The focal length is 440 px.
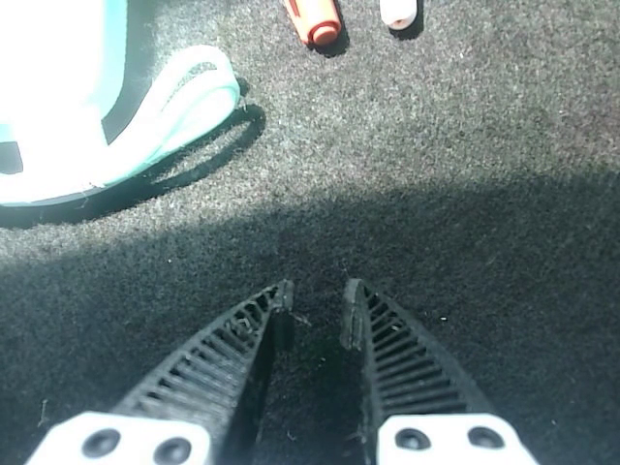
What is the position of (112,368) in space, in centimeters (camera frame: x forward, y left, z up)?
(14.2, 6.8, -4.4)

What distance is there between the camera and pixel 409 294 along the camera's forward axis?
0.140 metres

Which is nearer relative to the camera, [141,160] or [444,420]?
[444,420]

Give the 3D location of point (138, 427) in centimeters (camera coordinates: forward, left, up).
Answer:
(7.5, 3.1, -3.3)

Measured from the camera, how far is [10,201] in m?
0.148

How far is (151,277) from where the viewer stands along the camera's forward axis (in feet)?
0.480

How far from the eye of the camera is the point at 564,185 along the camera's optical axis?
139 millimetres

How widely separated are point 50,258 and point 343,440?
116mm

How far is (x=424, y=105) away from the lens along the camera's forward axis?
0.150 m

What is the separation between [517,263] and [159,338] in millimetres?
116

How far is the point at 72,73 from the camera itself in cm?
15.5

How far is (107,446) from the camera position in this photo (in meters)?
0.074

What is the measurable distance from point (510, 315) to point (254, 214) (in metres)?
0.089

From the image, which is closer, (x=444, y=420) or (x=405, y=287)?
(x=444, y=420)

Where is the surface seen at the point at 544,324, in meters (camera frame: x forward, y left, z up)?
(0.133, -0.067, -0.028)

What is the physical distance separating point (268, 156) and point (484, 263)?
0.081 metres

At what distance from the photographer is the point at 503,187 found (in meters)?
0.141

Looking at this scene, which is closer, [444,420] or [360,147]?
[444,420]

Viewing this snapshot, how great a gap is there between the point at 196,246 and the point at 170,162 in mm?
34

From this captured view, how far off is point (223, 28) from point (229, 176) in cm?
5.9

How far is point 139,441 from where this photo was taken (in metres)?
0.072
